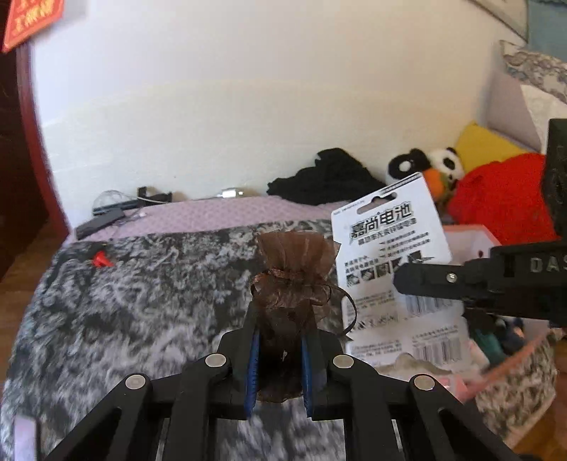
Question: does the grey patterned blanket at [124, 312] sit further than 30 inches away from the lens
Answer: No

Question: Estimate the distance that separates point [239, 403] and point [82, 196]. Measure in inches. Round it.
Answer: 38 inches

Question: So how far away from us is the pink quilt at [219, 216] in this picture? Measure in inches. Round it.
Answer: 25 inches

